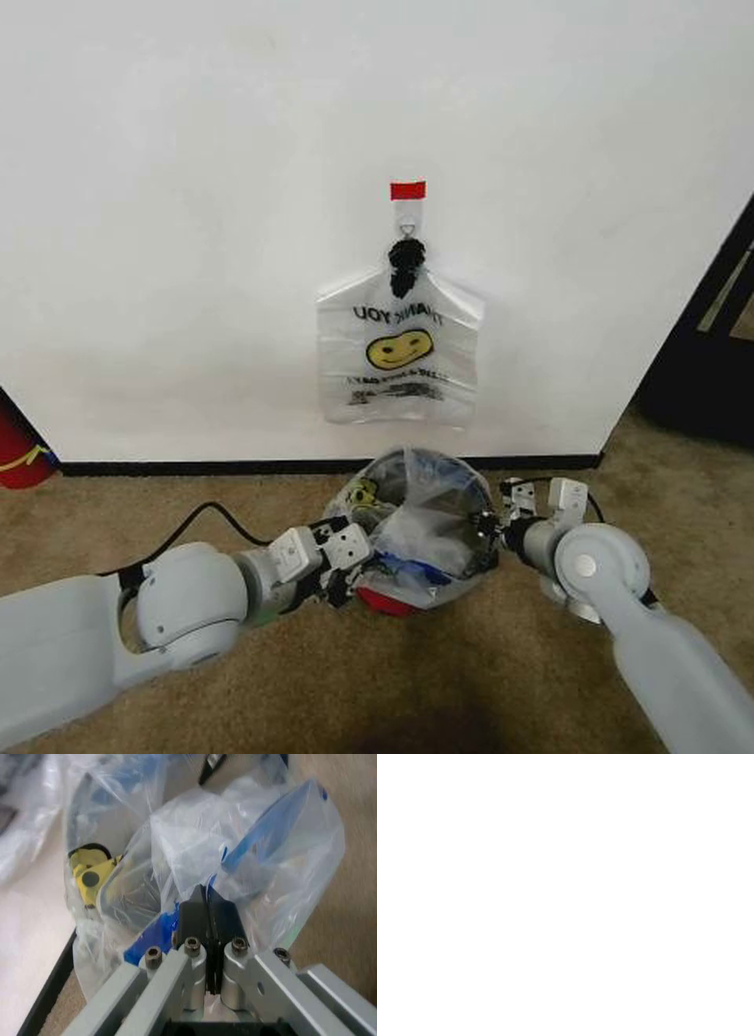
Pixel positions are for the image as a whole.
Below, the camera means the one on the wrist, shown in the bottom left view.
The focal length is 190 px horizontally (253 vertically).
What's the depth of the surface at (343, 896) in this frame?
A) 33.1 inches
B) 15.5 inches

B

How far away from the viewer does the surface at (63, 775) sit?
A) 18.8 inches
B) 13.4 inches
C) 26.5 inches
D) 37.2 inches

B

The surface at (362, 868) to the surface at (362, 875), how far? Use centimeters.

1.2 centimeters

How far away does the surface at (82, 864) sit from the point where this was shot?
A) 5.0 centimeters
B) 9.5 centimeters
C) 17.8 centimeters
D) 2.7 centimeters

C

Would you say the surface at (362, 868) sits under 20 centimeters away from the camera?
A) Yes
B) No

B

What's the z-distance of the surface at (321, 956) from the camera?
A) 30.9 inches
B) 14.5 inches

B

